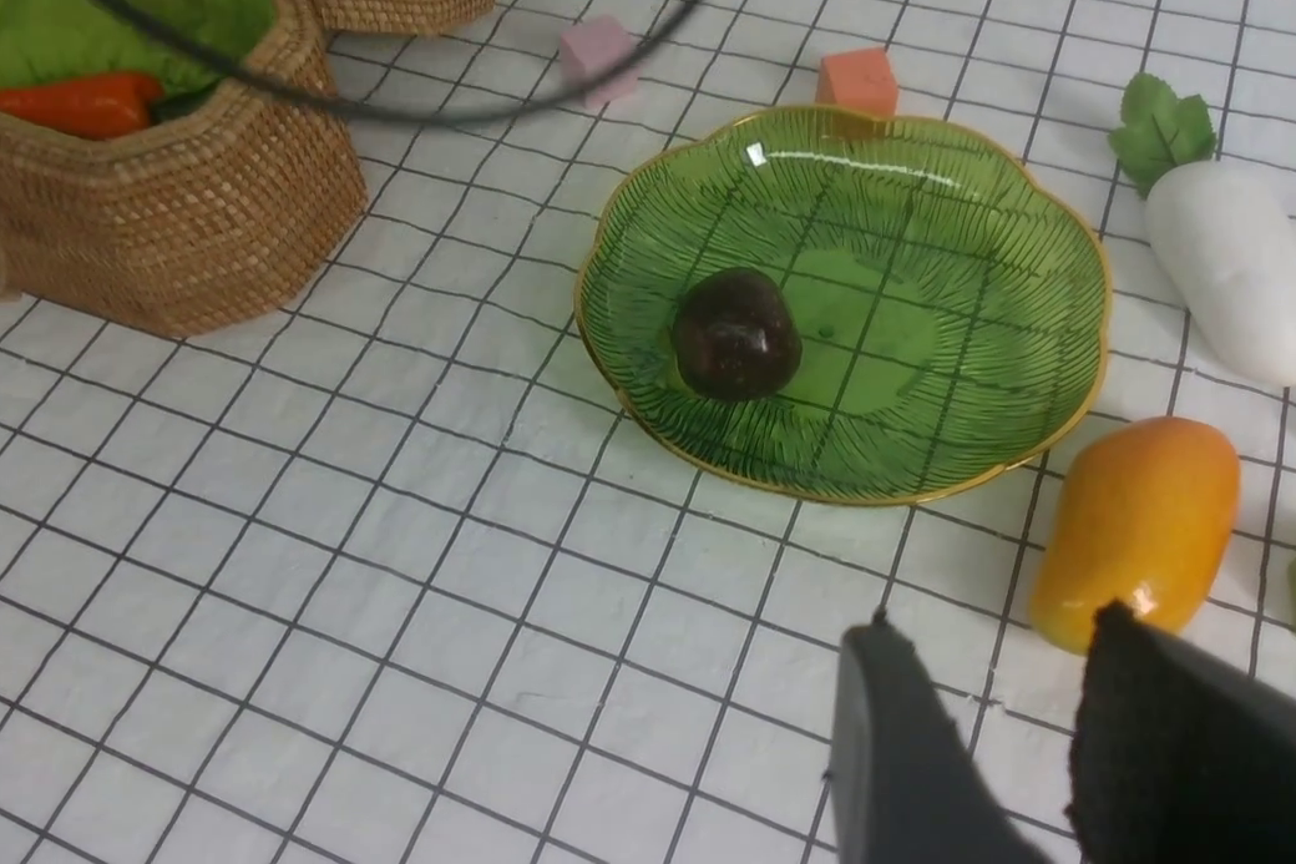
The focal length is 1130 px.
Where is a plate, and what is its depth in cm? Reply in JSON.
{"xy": [932, 261], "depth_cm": 59.7}
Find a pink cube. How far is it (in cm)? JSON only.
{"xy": [595, 43], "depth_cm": 67.4}
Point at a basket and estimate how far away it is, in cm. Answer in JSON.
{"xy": [167, 226], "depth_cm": 54.7}
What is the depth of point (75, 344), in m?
0.620
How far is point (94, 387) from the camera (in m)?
0.602
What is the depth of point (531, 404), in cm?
56.8
